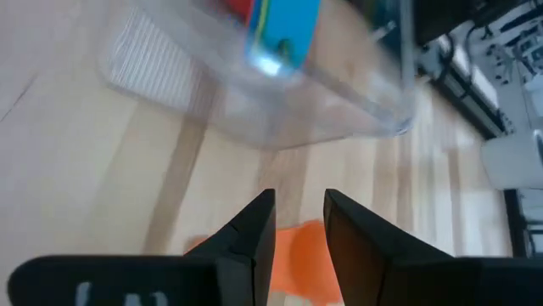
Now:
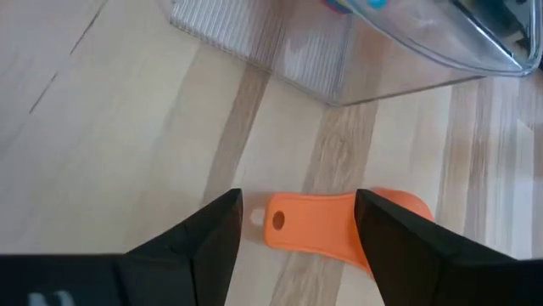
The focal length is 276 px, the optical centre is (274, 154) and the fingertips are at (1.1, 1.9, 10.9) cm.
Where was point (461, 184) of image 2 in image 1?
[390, 199]
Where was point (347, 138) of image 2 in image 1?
[284, 176]
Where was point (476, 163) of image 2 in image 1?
[401, 182]
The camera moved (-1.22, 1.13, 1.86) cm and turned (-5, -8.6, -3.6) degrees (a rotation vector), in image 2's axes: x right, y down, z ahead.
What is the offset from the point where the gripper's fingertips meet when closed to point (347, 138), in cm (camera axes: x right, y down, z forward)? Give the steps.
Match in image 1: (284, 176)
Lens distortion: small
With the camera's turn undone = (284, 176) rotated by (5, 8.6, 3.6) degrees = (325, 154)
Shift in x = 325 − 347 = -22 px
Pixels from centre = 325 − 274 = 51 px
Depth = (focal length × move right − pixels from centre × move ahead) ÷ shift = (276 × (-1.22) − 51 × 1.86) ÷ (-22) = (-336.72 − 94.86) ÷ (-22) = -431.58 ÷ (-22) = 19.6 cm
Right of the camera = (x − centre x) × depth ÷ focal length = (347 − 274) × 19.6 ÷ 276 = 5.2 cm
Down from the camera = (y − centre y) × depth ÷ focal length = (138 − 154) × 19.6 ÷ 276 = -1.1 cm
From the fingertips = (right, down, depth) − fingertips = (5.2, -1.1, 19.6) − (1.1, 1.9, 10.9) = (4.1, -3.0, 8.7) cm
Between the fingers? no
